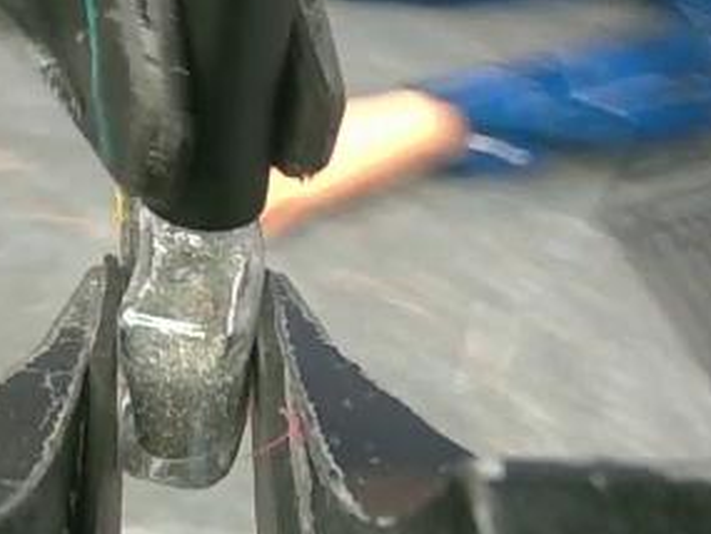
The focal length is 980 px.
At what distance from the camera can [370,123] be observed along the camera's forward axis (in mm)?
651

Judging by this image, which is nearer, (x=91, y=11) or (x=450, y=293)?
(x=91, y=11)

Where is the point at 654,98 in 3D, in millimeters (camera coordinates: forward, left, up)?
(685, -200, 115)

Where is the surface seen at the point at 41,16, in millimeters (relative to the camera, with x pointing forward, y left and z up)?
(126, 43, 34)

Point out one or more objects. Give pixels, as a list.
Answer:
- small glass bottle (190, 378)

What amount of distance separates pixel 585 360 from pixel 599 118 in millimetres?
165

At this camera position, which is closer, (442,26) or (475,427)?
(475,427)

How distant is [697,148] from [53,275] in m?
0.454

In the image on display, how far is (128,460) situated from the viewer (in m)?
0.128

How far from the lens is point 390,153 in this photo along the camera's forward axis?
646mm

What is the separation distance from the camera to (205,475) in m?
0.128

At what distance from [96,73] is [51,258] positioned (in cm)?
52.0

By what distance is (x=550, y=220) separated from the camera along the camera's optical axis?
67.7 centimetres

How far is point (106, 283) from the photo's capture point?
0.444ft

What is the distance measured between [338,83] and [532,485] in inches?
3.25

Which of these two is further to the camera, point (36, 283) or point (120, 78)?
point (36, 283)

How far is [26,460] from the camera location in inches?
3.14

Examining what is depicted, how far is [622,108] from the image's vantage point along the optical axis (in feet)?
2.224
